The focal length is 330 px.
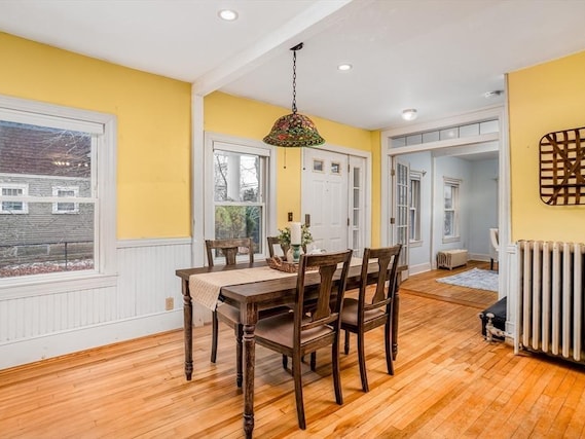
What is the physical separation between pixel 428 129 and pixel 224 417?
173 inches

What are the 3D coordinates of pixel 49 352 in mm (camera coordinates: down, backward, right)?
(1083, -2753, -1981)

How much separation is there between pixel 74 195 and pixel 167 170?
0.83m

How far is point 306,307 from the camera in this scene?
249 centimetres

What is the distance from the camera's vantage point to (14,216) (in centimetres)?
267

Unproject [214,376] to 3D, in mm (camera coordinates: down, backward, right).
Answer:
(1147, -2446, -570)

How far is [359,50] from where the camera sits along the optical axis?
9.09 feet

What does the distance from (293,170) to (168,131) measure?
1.68 metres

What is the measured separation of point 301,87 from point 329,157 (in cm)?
150

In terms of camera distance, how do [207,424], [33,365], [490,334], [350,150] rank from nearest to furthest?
[207,424], [33,365], [490,334], [350,150]

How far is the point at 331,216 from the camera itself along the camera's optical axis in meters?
5.00

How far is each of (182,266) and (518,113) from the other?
357 centimetres

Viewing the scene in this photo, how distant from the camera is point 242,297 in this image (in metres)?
1.80

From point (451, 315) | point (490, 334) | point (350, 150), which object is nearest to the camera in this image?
point (490, 334)

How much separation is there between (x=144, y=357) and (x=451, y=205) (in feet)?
24.3

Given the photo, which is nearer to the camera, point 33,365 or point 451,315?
point 33,365

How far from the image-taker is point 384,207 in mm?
5344

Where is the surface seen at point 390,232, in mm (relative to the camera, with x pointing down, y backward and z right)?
(215, -5393, 1581)

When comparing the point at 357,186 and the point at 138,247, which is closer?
the point at 138,247

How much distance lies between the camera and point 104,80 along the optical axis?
300 centimetres

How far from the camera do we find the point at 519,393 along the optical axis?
2.23 meters

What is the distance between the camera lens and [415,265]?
6470 millimetres
